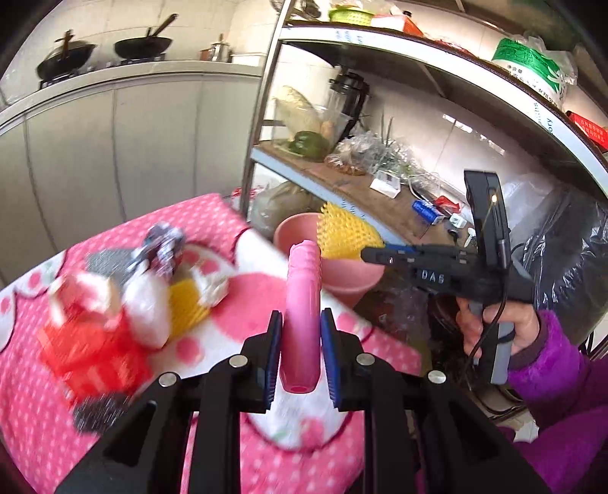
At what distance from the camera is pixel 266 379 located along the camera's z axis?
0.08 m

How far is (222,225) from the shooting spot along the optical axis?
363mm

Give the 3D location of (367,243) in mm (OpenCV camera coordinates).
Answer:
(69, -16, 243)

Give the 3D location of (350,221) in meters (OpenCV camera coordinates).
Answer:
(0.052, -0.040, 0.248)

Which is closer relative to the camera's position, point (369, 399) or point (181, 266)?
point (369, 399)

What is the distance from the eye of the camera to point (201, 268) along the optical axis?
0.972 ft

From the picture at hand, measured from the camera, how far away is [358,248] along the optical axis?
0.795ft

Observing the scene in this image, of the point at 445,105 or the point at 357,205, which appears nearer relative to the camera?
the point at 357,205

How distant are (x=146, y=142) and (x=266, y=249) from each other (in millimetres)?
864

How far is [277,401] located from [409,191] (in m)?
0.66

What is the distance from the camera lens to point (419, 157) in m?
0.70

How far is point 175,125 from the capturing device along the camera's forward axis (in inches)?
31.08

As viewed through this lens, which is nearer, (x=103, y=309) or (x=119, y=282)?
(x=103, y=309)

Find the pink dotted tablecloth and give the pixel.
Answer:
[46, 418]

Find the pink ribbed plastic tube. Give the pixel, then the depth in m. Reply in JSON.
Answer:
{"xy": [304, 304], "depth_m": 0.130}

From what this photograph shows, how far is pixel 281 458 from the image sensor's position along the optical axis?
15.2 centimetres

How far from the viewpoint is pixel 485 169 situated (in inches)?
21.82

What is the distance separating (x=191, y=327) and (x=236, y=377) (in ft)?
0.62

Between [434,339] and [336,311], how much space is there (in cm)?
60.1
